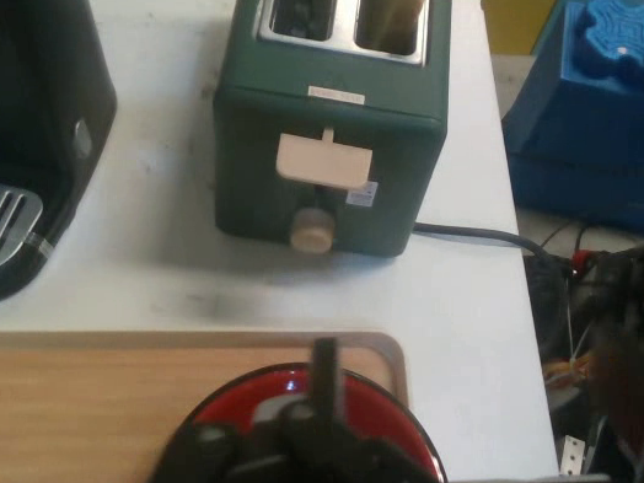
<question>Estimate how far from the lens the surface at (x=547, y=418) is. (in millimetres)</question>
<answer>~484 mm</answer>
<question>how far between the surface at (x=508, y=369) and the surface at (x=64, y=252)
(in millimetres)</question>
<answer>~306 mm</answer>
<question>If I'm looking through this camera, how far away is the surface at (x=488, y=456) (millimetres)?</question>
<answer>~467 mm</answer>
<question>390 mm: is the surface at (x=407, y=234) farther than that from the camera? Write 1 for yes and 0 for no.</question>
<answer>1</answer>
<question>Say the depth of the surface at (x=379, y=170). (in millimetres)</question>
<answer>~428 mm</answer>
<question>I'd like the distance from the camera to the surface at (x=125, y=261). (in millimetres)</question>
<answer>~502 mm</answer>
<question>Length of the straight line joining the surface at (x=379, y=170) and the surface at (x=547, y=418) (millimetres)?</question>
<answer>~201 mm</answer>
